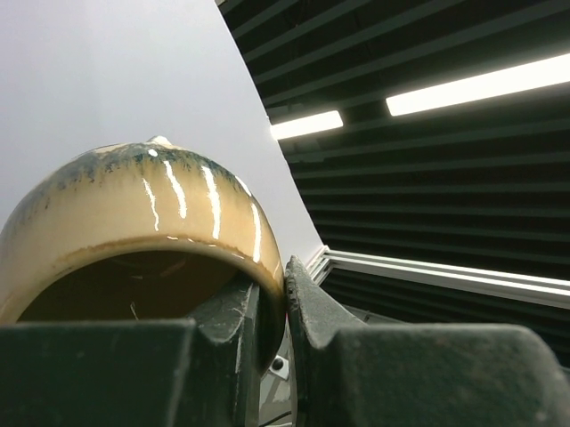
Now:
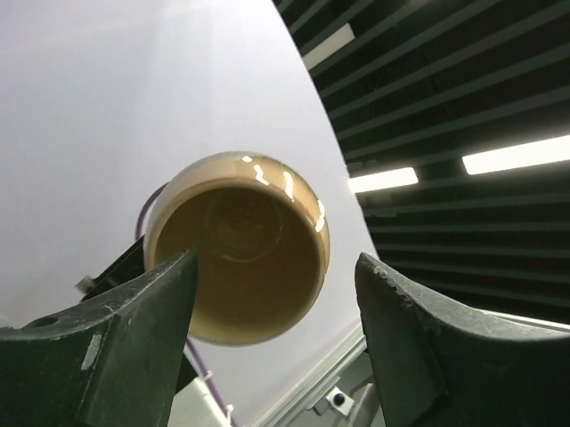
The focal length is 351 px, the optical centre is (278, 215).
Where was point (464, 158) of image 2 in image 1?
[387, 100]
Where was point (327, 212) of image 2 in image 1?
[251, 171]
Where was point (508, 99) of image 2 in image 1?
[427, 37]
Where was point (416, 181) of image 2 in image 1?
[341, 124]
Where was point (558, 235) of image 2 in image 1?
[469, 171]
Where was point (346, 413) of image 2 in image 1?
[284, 376]
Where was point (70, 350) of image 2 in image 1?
on the gripper
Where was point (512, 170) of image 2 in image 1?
[431, 110]
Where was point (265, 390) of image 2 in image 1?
hidden
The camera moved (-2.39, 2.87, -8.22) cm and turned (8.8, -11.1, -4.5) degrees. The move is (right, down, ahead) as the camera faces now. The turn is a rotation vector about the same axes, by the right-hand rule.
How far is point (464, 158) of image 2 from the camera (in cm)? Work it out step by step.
Match in image 1: (387, 100)
Lens distortion: small
Without the rotation = (387, 100) rotated by (-8.8, 11.1, 4.5) degrees = (469, 162)
Parallax in x = 469 - 464 = 5 px, too small to triangulate
Estimated depth ≈ 193.6 cm
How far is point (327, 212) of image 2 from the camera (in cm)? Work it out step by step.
Match in image 1: (251, 171)
Lens distortion: small
Without the rotation = (251, 171) rotated by (-8.8, 11.1, 4.5) degrees = (321, 226)
Parallax in y = 226 - 212 = 14 px
Pixels from centre = 226 - 215 = 11 px
Depth = (focal length · move down - pixels from centre · move ahead) / parallax = (351 · 2.87 - 11 · (-8.22)) / 14 = (1007.37 - (-90.42)) / 14 = 1097.79 / 14 = 78.4 cm
